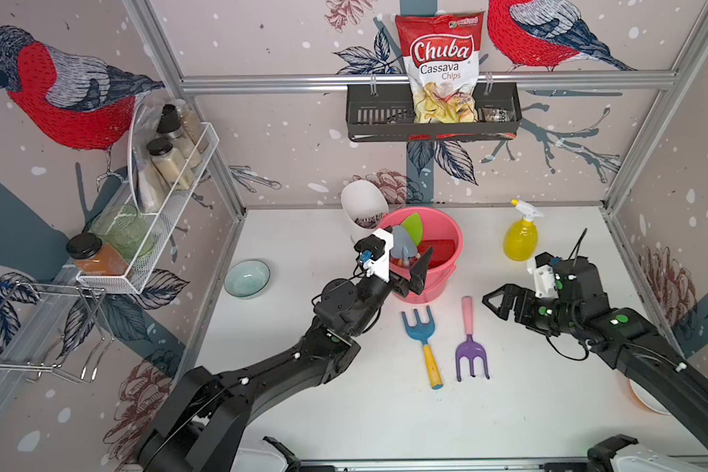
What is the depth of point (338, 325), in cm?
60.9
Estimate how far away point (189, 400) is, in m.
0.45
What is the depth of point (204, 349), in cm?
94.7
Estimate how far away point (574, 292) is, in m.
0.62
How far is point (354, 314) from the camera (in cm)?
61.3
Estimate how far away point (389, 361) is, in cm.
91.3
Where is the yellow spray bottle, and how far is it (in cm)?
(520, 239), 111.3 cm
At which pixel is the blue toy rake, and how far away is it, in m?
(423, 332), 0.936 m
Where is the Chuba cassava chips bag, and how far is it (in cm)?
(441, 54), 81.8 cm
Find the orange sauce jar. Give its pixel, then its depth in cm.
(105, 261), 62.3 cm
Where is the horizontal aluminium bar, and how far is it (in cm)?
(345, 85), 92.5 cm
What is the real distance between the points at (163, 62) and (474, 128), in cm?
72.2
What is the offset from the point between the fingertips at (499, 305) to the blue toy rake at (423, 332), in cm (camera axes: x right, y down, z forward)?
-15.1, 8.6, 12.7
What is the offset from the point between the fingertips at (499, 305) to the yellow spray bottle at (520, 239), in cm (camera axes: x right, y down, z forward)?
13.3, -13.6, 30.5
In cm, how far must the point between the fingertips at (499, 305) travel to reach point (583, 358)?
19.6
